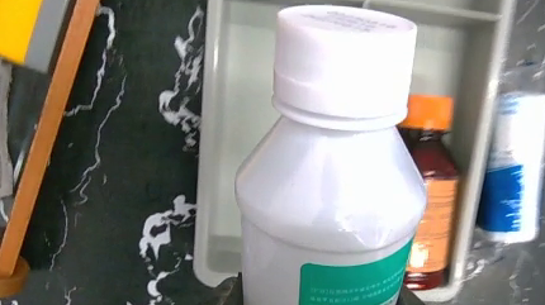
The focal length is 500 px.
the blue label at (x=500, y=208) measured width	20 millimetres
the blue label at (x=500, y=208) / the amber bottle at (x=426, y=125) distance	65 millimetres
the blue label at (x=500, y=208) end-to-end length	34 millimetres
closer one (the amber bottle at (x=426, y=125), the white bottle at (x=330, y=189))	the white bottle
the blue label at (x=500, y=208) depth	270 millimetres
